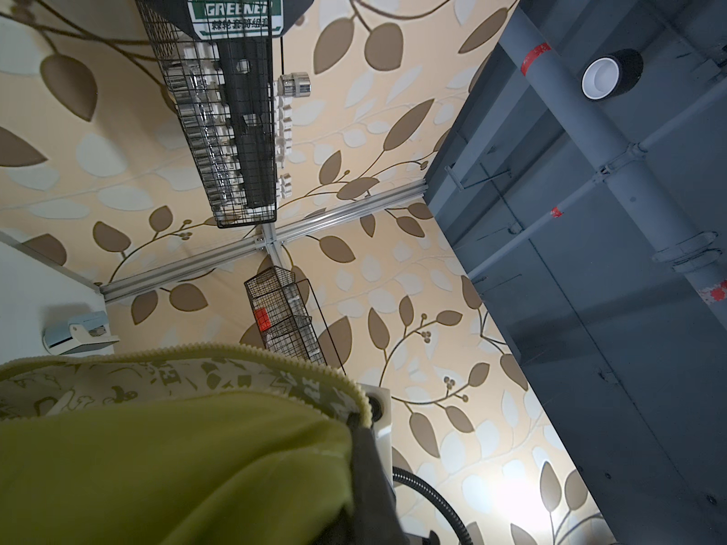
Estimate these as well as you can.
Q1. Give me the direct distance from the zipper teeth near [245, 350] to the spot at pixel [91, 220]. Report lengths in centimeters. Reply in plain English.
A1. ~60.9cm

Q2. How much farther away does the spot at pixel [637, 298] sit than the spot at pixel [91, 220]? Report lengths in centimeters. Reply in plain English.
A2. Close to 192.8cm.

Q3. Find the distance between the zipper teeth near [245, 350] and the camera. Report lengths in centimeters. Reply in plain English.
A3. I'd estimate 14.3cm.

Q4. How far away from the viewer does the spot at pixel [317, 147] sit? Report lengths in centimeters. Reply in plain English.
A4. That's 65.7cm.

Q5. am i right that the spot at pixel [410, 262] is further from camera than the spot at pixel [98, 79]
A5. yep

